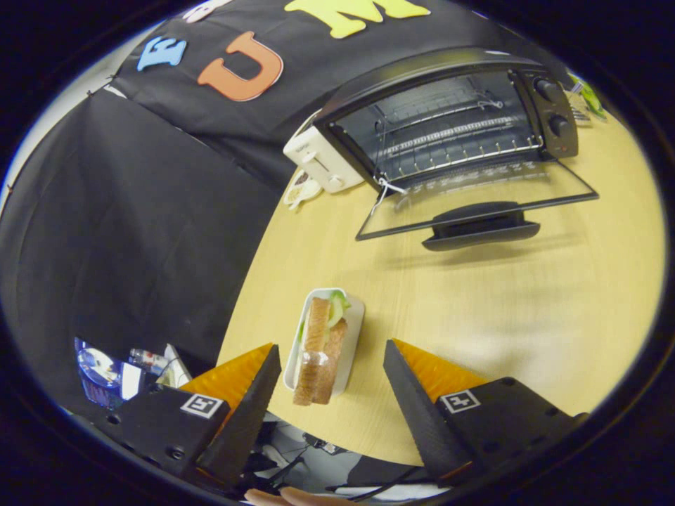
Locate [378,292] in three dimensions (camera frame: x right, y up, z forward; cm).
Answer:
(5.4, -5.8, 28.8)

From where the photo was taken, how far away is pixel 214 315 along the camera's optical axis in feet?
2.454

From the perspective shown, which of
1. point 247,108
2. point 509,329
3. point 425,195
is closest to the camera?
point 509,329

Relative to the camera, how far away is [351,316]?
26.2 centimetres

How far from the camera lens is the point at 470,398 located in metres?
0.056

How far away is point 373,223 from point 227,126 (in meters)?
0.693

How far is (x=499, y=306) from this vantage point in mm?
180

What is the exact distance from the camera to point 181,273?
0.667m

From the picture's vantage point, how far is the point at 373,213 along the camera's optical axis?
0.370m

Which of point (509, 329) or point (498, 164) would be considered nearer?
point (509, 329)

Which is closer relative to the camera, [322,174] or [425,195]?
[425,195]

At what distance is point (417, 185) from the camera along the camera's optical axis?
1.120ft

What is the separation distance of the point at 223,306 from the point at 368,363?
72.5 cm

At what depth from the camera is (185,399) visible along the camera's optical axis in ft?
0.172

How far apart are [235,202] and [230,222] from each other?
9.2cm

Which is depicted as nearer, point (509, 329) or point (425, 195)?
point (509, 329)

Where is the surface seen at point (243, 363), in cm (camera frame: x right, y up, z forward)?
(-5.2, -7.0, 10.3)

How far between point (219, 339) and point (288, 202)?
67.2 centimetres

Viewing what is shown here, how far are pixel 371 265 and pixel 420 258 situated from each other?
7.4 cm

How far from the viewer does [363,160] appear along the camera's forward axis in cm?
33.6

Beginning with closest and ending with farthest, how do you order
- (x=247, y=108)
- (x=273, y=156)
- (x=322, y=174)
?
(x=322, y=174)
(x=247, y=108)
(x=273, y=156)

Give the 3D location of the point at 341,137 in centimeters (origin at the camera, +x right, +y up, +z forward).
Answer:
(0.7, 19.3, 28.8)

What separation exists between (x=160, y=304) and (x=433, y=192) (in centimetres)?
89.9
